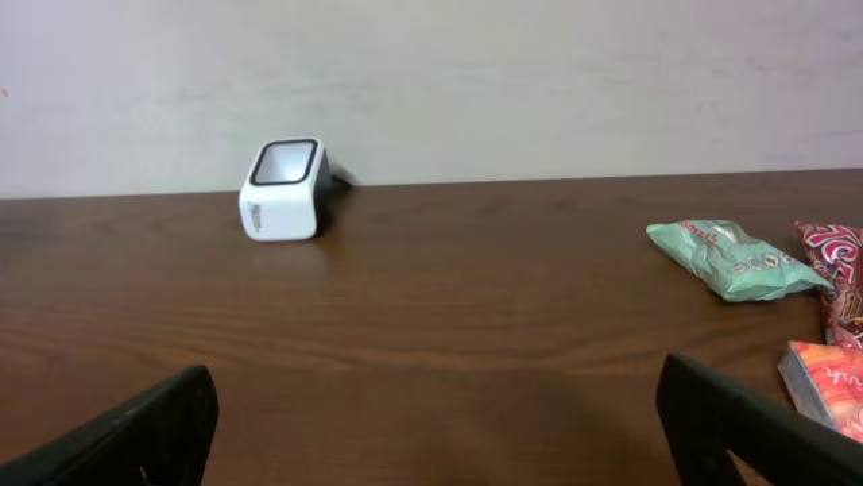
How far does the TCP still need to travel forward to reach the level of the teal packet?
[1] 3.2 inches
[2] 6.4 inches
[3] 4.5 inches
[4] 9.1 inches
Answer: [4] 9.1 inches
Which way is the teal packet from the fingertips, left or right, and how far?
[1] right 9.8 inches
[2] left 9.8 inches
Answer: [1] right 9.8 inches
